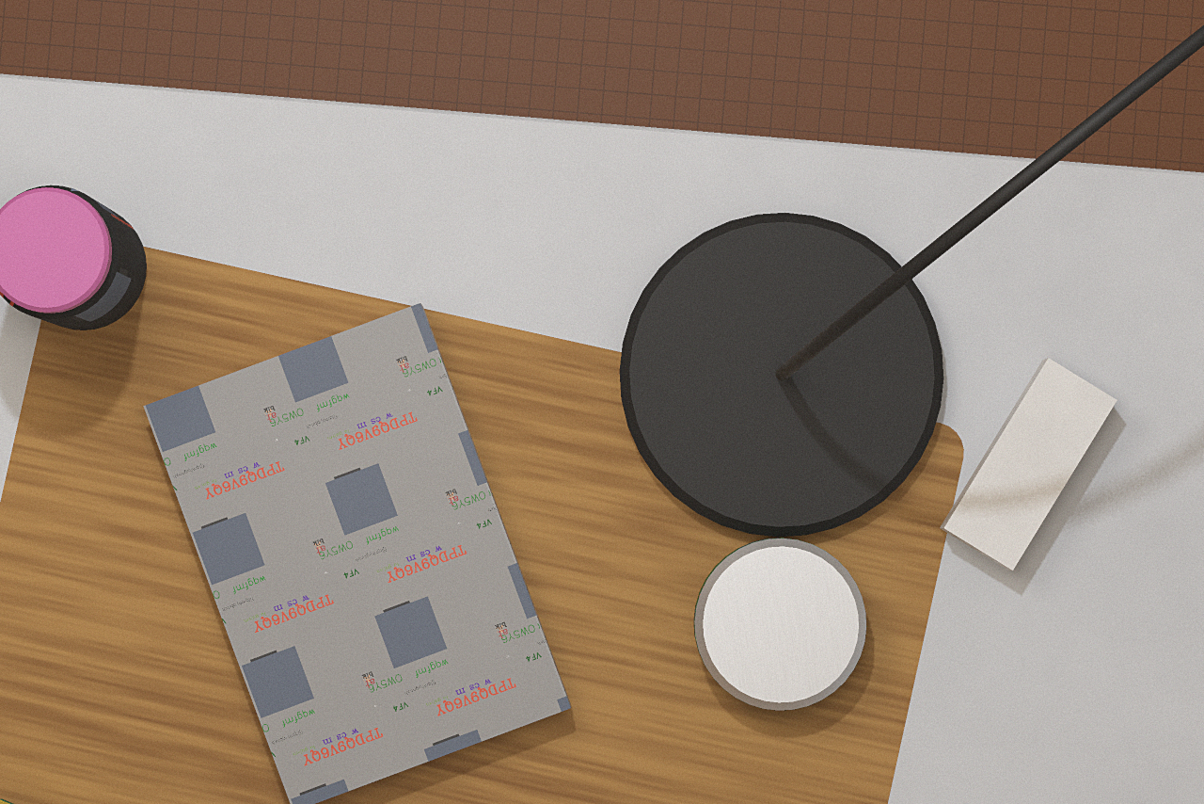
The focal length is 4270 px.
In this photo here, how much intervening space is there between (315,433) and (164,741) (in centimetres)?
17.4

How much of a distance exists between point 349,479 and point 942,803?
33.9cm

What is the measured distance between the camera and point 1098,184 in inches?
84.57

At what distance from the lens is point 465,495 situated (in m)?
2.12

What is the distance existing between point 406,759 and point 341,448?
157 millimetres

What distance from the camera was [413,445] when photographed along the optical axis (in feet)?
6.95

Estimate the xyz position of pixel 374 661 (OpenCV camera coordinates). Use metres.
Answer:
(-0.113, 0.128, 2.115)

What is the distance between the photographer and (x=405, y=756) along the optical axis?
83.23 inches

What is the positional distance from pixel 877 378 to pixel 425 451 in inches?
8.97

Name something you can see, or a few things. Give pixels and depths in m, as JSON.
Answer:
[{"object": "jar", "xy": [69, 259], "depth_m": 2.002}, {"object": "book", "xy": [357, 556], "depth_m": 2.117}]

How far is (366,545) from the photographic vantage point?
211.7cm

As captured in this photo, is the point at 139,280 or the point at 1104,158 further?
the point at 1104,158

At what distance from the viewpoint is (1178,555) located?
2143 mm

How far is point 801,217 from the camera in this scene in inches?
83.97

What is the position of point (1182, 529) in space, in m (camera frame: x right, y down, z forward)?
(0.292, 0.064, 2.143)

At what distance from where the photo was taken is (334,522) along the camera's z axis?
2.12m

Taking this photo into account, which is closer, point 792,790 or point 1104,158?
point 792,790
